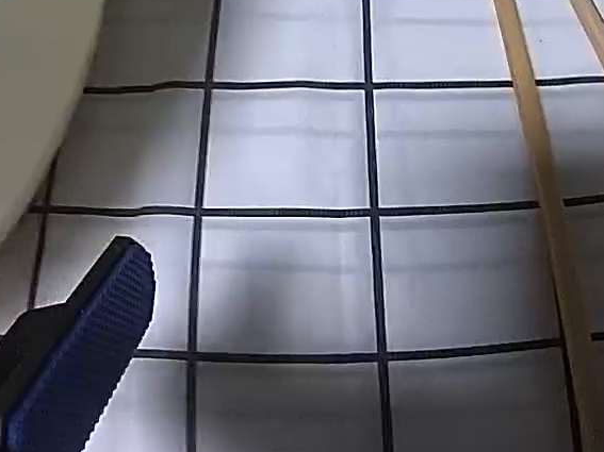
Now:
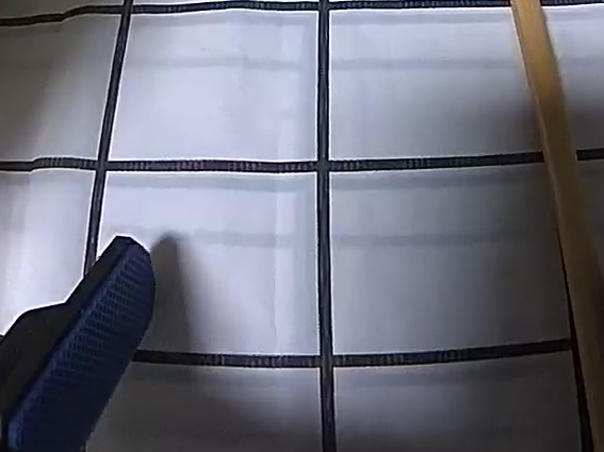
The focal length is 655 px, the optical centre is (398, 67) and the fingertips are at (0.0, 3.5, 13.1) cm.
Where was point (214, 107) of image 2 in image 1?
[287, 167]
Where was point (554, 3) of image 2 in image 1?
[546, 84]
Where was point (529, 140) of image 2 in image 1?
[527, 191]
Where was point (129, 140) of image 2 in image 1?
[219, 193]
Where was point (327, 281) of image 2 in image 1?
[380, 298]
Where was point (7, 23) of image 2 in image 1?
[102, 92]
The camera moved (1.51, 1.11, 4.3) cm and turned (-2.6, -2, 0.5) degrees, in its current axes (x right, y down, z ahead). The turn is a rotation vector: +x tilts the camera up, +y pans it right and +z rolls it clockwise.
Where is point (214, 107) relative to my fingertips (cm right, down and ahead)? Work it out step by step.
In image 1: (287, 167)
Lens distortion: small
Corrected for the turn = (287, 167) rotated by (2.6, 2, -0.5) degrees = (312, 137)
Disparity in x = 312 - 214 = 98 px
Pixels from centre = 312 - 398 = -86 px
Depth = (focal length · move right - pixels from centre · move ahead) / disparity = (655 · 1.51 - (-86) · 4.3) / 98 = (989.05 - (-369.8)) / 98 = 1358.85 / 98 = 13.9 cm
Right of the camera = (x - centre x) · depth / focal length = (214 - 398) · 13.9 / 655 = -3.9 cm
Down from the camera = (y - centre y) · depth / focal length = (107 - 67) · 13.9 / 655 = 0.8 cm
Offset = (right, down, depth) - fingertips = (-3.9, 0.8, 13.9) - (0.0, 3.5, 13.1) = (-3.9, -2.7, 0.8) cm
Between the fingers? no
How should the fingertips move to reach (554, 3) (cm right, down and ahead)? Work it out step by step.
In image 1: (546, 84)
Lens distortion: small
Corrected for the turn = (546, 84) rotated by (2.6, 2, -0.5) degrees = (570, 53)
Disparity in y = 53 - 3 = 50 px
Pixels from centre = 53 - 67 = -14 px
Depth = (focal length · move down - pixels from centre · move ahead) / disparity = (655 · 1.11 - (-14) · 4.3) / 50 = (727.05 - (-60.2)) / 50 = 787.25 / 50 = 15.7 cm
Right of the camera = (x - centre x) · depth / focal length = (554 - 398) · 15.7 / 655 = 3.7 cm
Down from the camera = (y - centre y) · depth / focal length = (3 - 67) · 15.7 / 655 = -1.5 cm
Offset = (right, down, depth) - fingertips = (3.7, -1.5, 15.7) - (0.0, 3.5, 13.1) = (3.7, -5.0, 2.6) cm
Between the fingers? no
